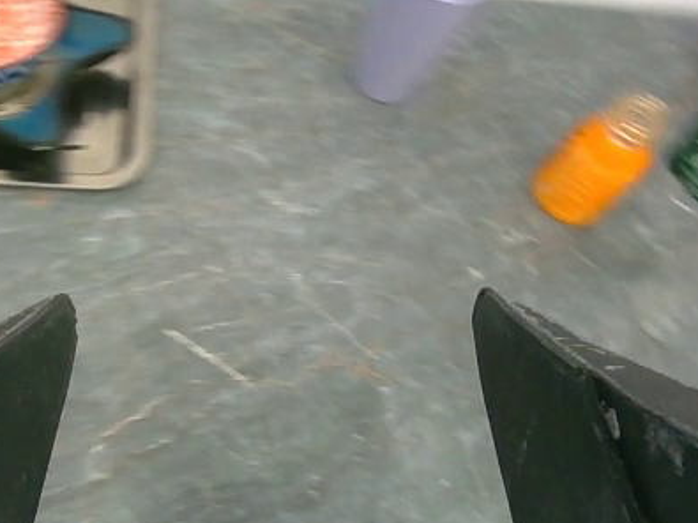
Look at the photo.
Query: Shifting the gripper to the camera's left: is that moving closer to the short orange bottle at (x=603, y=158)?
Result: No
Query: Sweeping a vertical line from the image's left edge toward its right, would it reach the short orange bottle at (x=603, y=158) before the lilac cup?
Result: No
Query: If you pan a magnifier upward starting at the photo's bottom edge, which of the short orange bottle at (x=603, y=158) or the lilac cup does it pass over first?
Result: The short orange bottle
